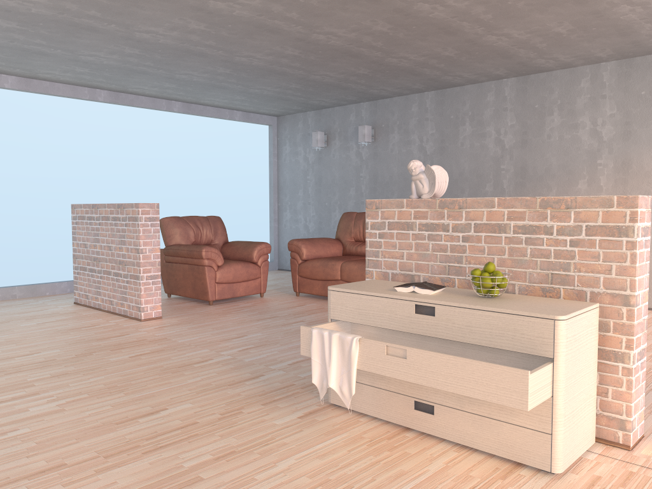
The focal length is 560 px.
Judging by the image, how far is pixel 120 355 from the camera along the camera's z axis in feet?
12.7

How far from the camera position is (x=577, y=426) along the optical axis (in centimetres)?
221

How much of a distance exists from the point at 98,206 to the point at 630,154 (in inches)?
207

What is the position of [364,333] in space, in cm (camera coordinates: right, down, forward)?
(20, 45, 288)

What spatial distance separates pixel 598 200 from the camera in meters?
2.38

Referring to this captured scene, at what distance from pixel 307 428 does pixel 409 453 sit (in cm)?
51

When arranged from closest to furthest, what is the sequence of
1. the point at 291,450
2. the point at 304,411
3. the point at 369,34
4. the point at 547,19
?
the point at 291,450 < the point at 304,411 < the point at 547,19 < the point at 369,34

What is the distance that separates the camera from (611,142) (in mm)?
5707

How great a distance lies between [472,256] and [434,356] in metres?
0.77

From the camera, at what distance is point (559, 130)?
6.05 meters

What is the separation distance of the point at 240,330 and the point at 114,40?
2745mm

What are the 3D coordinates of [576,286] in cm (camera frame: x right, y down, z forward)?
(109, 18, 246)

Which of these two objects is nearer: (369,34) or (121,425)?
(121,425)

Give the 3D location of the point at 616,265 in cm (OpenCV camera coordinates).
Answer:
(121, 9, 235)

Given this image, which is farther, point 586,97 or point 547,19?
point 586,97

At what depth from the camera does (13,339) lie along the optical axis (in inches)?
173

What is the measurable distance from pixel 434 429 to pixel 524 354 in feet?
1.68

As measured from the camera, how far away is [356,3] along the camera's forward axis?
13.3 feet

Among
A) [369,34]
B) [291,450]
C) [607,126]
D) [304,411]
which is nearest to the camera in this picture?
[291,450]

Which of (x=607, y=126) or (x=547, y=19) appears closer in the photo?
(x=547, y=19)

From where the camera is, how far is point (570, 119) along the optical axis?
5970 millimetres

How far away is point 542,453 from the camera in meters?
2.13

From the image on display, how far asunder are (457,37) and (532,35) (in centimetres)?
63
